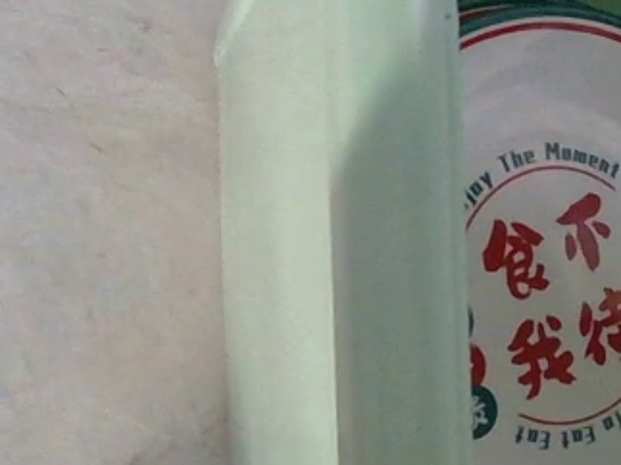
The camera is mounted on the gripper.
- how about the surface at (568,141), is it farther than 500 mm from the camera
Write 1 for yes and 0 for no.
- 0
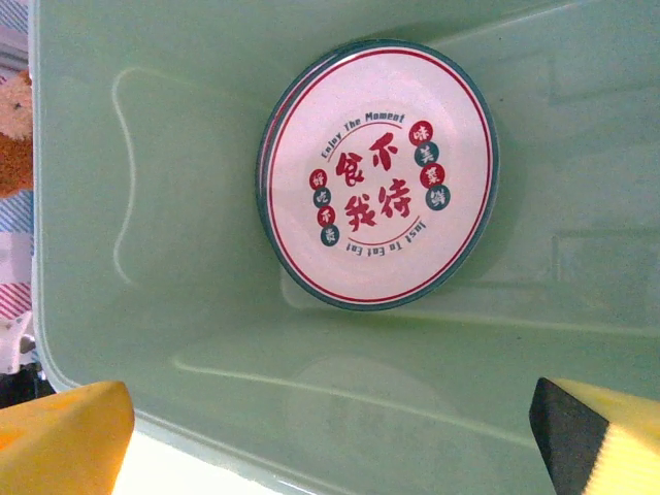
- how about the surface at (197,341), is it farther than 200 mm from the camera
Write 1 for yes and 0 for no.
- 1
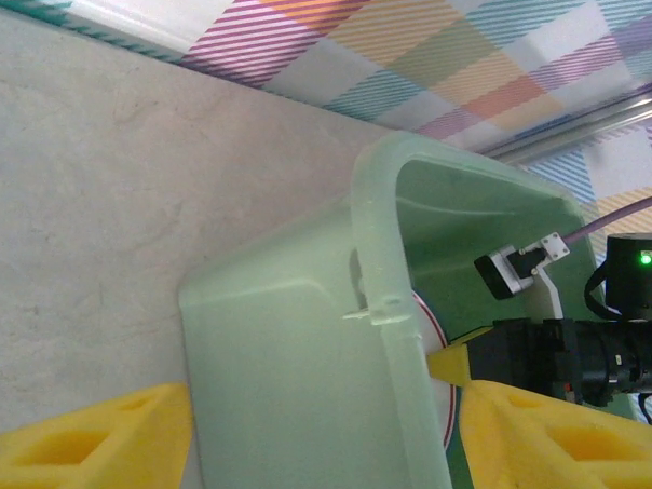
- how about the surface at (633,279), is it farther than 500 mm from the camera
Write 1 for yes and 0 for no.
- 0
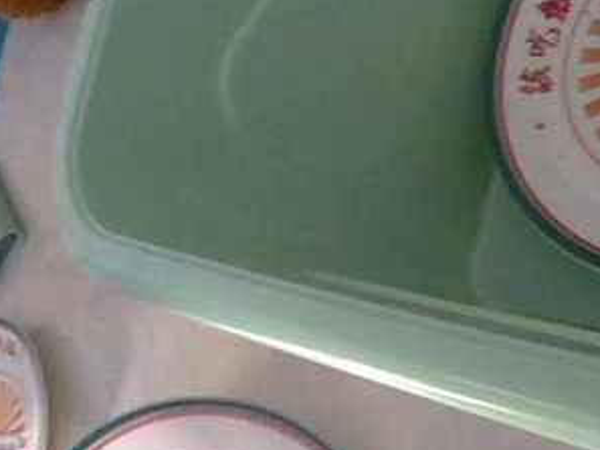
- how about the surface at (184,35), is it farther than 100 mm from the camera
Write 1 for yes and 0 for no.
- 1
